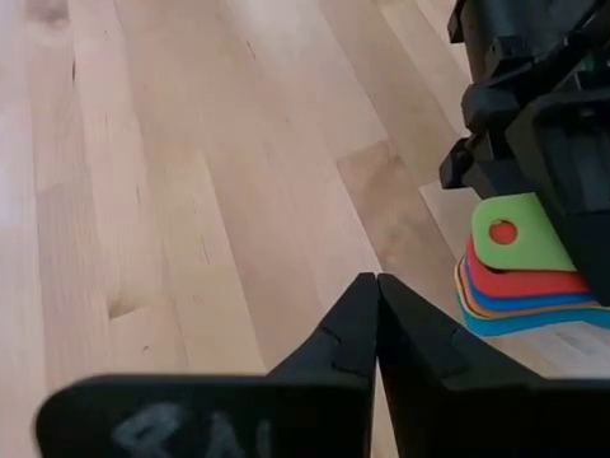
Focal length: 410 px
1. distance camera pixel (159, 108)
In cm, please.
36.4 centimeters
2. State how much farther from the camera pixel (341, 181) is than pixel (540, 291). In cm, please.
16.2 centimeters
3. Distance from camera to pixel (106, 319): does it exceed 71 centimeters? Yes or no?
No
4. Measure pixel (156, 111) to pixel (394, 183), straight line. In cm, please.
21.3 centimeters
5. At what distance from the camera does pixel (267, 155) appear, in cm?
32.6 centimeters
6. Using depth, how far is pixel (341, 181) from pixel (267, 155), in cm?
6.3 centimeters
